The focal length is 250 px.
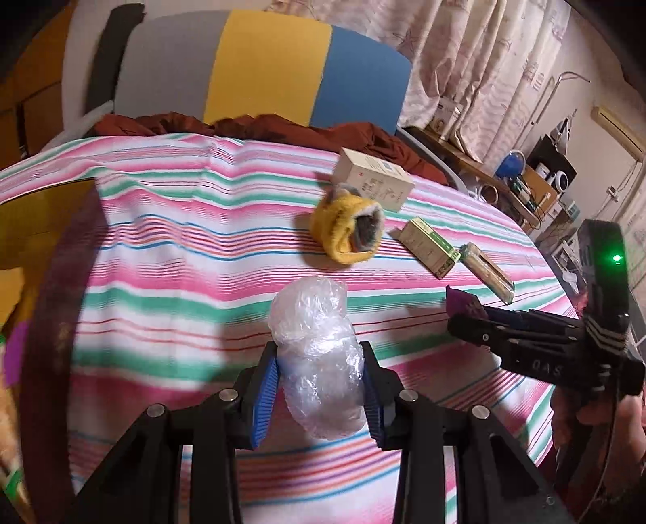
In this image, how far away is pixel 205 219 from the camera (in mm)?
207

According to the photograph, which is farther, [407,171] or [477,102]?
[477,102]

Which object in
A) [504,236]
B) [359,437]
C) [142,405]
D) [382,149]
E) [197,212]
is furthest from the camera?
[382,149]

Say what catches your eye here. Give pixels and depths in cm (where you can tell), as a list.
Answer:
- bar [489, 278]: 28.9 cm
- crumpled clear plastic bag [319, 359]
- cluttered shelf [533, 181]
- curtain [485, 61]

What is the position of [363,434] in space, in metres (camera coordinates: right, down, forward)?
(0.028, 0.094, 0.129)

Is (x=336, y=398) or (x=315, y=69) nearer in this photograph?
(x=336, y=398)

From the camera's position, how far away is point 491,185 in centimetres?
94.0

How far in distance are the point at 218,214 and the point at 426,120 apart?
1.263 m

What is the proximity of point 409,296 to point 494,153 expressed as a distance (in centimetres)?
170.8

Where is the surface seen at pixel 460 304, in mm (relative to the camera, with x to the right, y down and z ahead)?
(117, 19, 180)

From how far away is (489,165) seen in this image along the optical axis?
126.5 centimetres

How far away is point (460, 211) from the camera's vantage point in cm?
43.1

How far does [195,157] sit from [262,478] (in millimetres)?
342

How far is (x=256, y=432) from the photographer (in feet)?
0.220

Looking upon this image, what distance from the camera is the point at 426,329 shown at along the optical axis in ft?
0.662

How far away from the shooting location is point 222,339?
14.7 cm

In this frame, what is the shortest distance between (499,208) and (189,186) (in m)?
2.035

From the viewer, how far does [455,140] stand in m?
1.001
